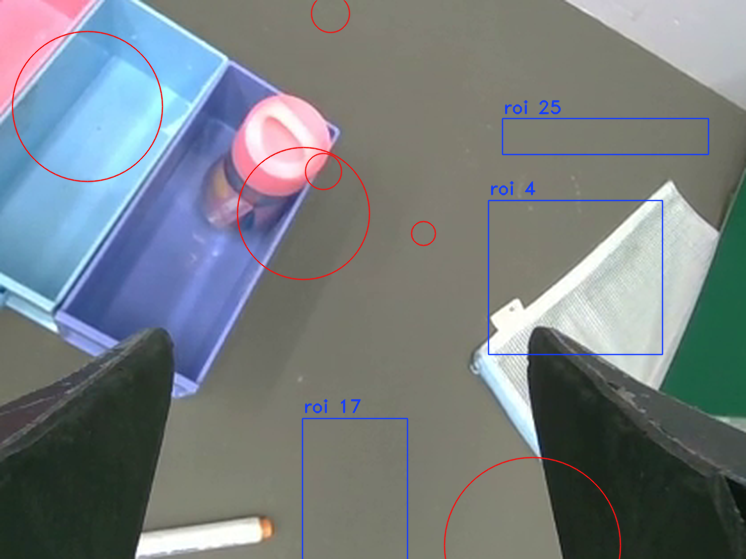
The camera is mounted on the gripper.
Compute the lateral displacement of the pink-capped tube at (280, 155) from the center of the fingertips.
3.6 centimeters left

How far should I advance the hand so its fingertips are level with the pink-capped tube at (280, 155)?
16.1 centimeters

